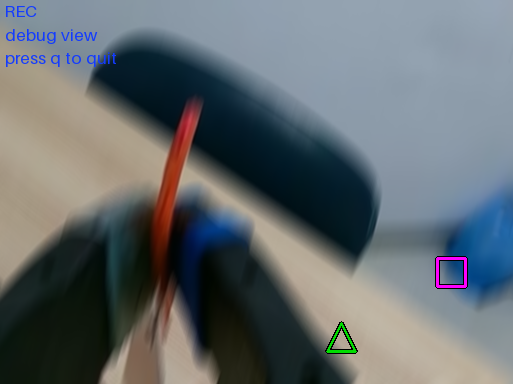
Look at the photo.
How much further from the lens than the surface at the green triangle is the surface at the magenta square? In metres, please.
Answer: 1.39
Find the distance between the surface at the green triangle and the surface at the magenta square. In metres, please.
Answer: 1.53
